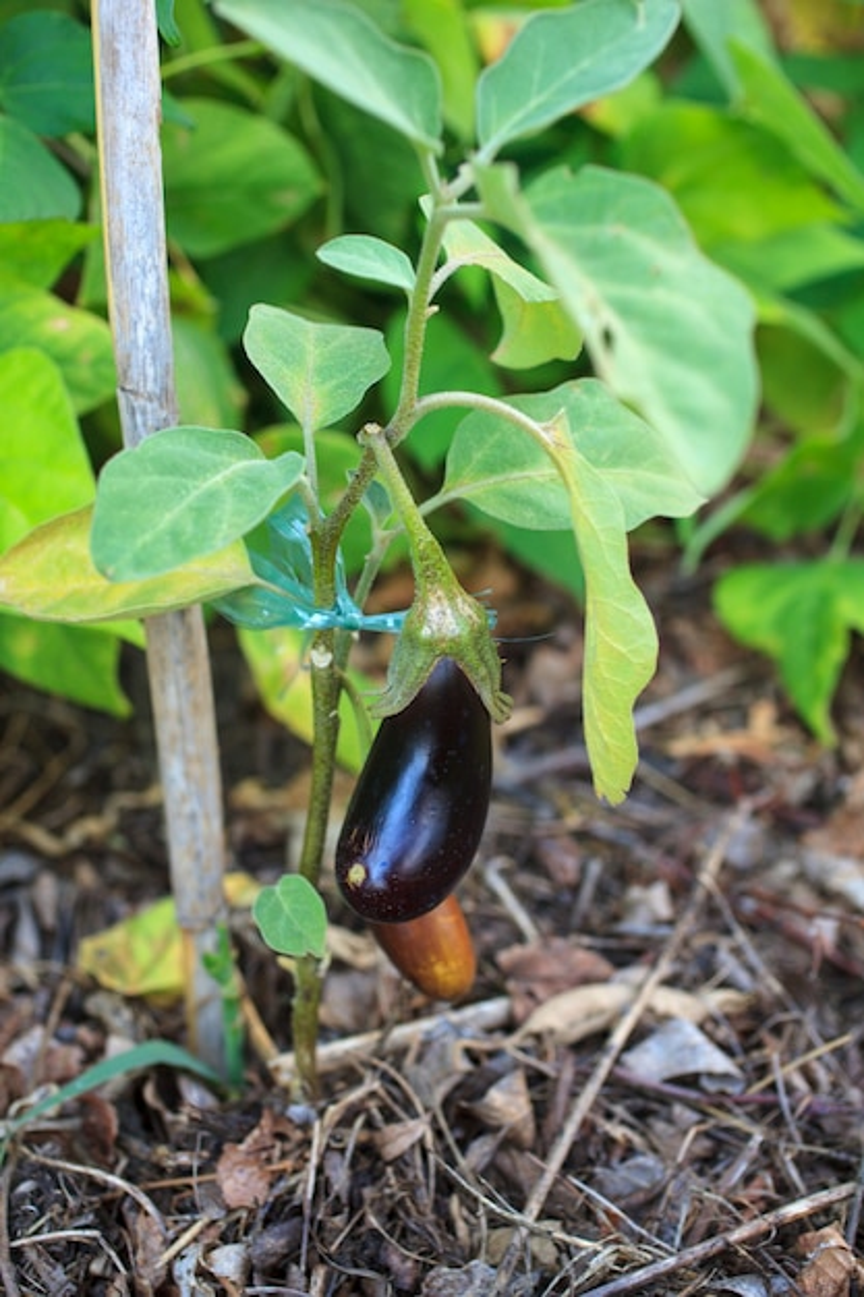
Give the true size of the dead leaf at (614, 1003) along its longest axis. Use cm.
9.7
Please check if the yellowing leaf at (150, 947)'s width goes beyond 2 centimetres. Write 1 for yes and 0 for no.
1
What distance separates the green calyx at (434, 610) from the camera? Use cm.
66.7
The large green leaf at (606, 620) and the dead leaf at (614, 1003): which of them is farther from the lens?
dead leaf
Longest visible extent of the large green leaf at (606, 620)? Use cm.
11.6
